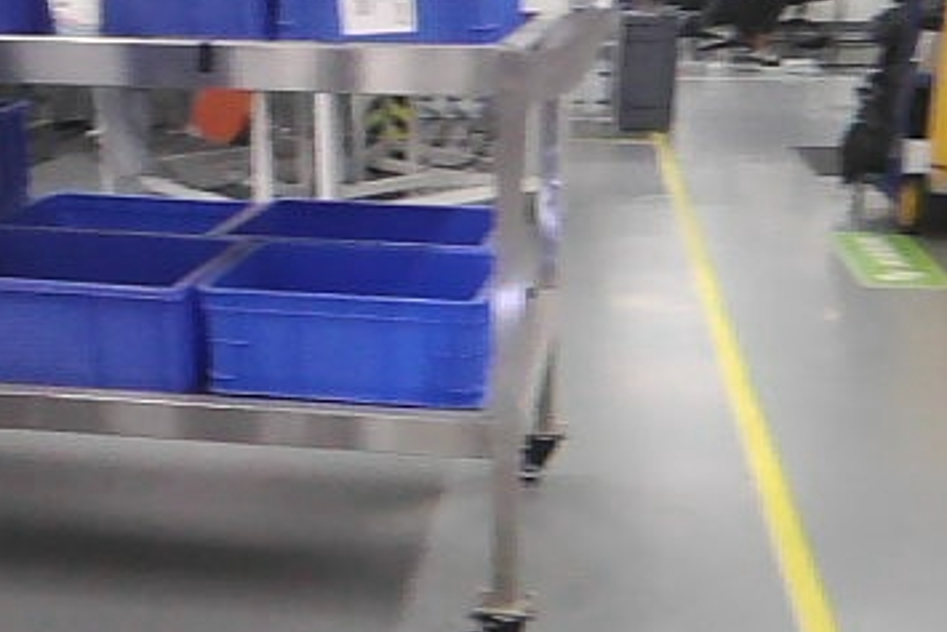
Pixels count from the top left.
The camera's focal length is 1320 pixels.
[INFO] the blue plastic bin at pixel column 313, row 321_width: 0.4 meters
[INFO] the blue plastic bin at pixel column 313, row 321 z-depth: 1.8 meters
